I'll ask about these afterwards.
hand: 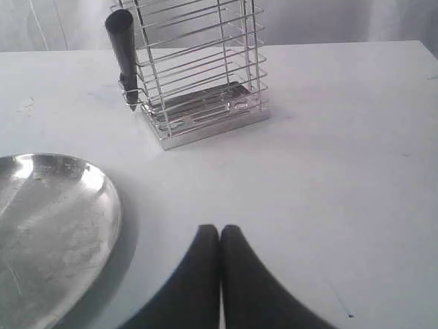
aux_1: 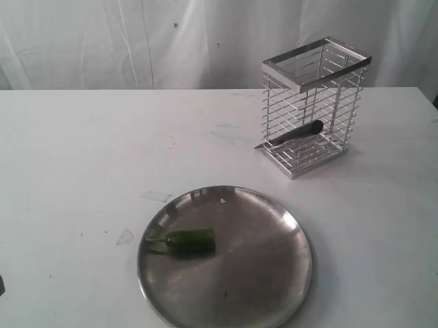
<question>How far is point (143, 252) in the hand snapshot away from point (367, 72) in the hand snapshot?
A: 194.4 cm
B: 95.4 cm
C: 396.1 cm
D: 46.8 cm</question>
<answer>D</answer>
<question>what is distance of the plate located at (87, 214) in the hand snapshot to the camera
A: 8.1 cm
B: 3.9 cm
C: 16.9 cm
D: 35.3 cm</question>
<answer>D</answer>
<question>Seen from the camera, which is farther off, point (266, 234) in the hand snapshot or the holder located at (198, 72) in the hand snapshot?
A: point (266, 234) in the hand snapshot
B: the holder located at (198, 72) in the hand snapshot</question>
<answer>B</answer>
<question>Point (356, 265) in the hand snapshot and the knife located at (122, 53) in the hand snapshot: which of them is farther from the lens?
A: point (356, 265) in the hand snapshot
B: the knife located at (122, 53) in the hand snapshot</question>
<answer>B</answer>
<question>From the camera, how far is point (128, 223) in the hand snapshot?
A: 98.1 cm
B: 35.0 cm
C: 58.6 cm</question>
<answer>B</answer>
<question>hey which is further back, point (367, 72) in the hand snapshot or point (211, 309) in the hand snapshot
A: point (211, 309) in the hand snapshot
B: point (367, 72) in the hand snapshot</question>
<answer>B</answer>
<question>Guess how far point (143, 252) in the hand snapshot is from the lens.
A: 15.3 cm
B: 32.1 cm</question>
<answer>B</answer>
